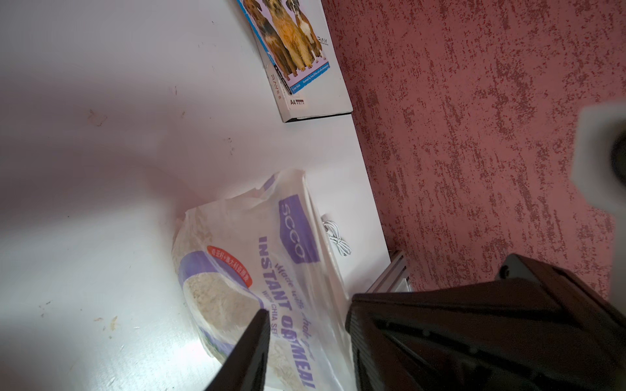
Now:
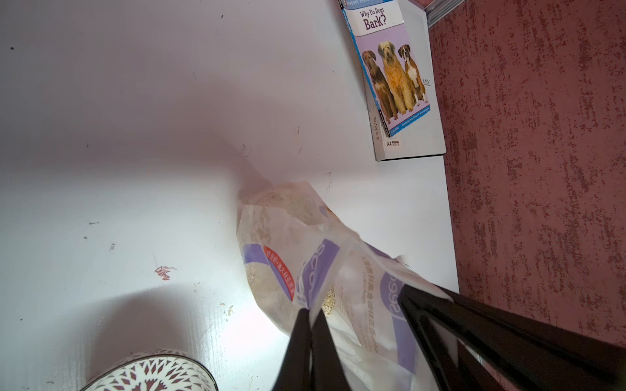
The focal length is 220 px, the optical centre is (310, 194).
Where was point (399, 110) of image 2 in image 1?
[298, 67]
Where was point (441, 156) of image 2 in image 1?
[349, 115]
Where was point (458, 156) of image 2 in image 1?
[365, 114]
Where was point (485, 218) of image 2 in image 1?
[394, 166]
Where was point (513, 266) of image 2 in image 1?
[420, 202]
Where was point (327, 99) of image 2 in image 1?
[210, 54]
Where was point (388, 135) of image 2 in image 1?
[290, 92]
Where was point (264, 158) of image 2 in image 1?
[130, 126]
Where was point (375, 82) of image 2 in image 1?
[264, 35]
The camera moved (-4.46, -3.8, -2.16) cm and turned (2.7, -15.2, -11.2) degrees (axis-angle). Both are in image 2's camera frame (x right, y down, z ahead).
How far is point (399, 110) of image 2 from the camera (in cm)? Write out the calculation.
Match in image 1: (298, 67)
Lens distortion: small, but non-square pixels can throw off triangulation
Depth ≈ 41.0 cm
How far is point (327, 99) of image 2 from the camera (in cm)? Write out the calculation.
Match in image 1: (210, 54)
Lens distortion: small, but non-square pixels can throw off triangulation
Depth ≈ 35.5 cm
